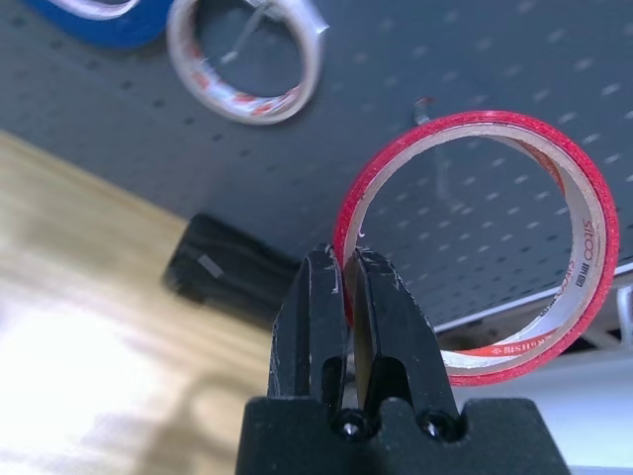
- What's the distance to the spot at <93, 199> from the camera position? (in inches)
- ~15.0 in
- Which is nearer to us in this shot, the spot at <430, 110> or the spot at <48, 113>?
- the spot at <430, 110>
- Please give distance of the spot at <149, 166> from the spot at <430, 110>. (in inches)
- ~9.6 in
